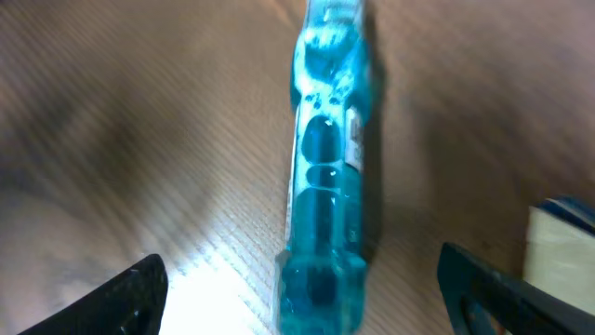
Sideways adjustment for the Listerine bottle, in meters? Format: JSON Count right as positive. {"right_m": 0.009}
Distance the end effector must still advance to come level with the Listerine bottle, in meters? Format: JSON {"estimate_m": 0.006}
